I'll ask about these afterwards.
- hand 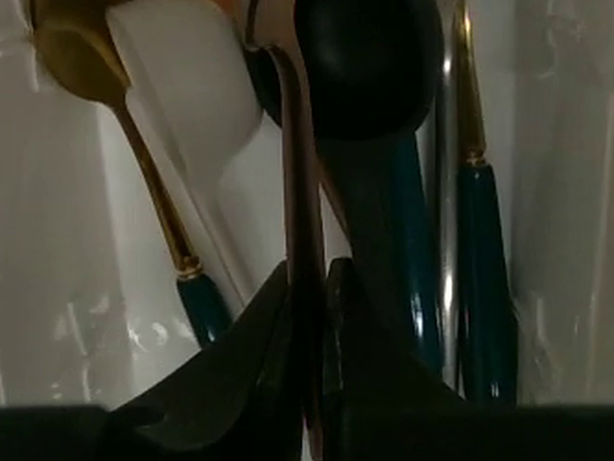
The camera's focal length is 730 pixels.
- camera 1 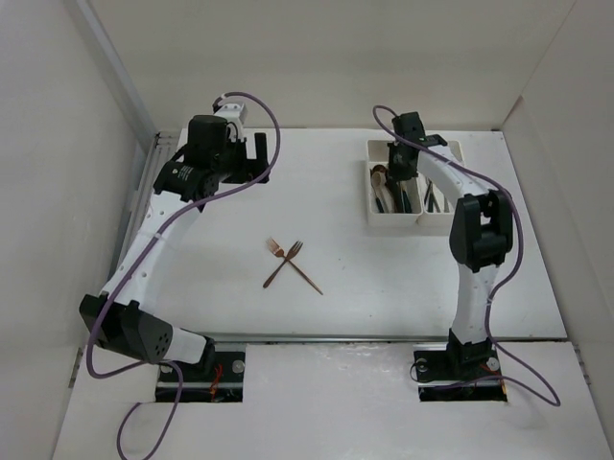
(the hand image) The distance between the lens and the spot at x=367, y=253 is 19.2 centimetres.
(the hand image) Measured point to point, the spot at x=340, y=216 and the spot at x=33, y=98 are 8.0 centimetres apart.
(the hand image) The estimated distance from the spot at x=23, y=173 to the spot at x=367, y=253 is 8.7 centimetres.
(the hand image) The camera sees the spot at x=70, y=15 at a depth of 17.4 centimetres.
